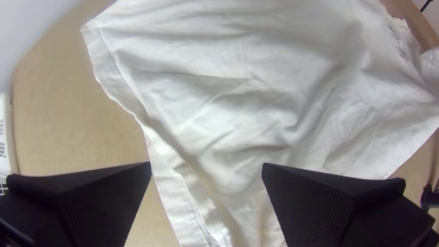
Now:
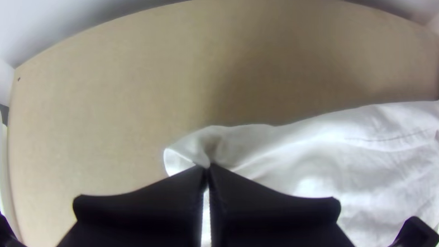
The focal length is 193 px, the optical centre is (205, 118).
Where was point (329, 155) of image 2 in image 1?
[157, 2]
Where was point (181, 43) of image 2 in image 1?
[92, 8]
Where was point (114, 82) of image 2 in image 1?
[68, 33]
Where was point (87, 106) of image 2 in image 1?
[57, 47]
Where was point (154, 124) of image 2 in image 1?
[84, 34]
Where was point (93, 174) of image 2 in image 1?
[60, 67]
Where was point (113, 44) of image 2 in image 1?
[66, 23]
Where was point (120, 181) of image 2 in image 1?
[71, 60]
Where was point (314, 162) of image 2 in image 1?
[149, 7]
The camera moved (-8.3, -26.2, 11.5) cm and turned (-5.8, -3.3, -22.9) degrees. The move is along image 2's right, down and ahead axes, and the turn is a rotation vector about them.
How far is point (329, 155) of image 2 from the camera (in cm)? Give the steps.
In image 1: (157, 2)
Lens distortion: too large to triangulate
Depth ≈ 13.7 cm
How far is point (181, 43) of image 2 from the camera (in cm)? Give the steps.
In image 1: (92, 8)
Lens distortion: too large to triangulate
Depth ≈ 16.9 cm
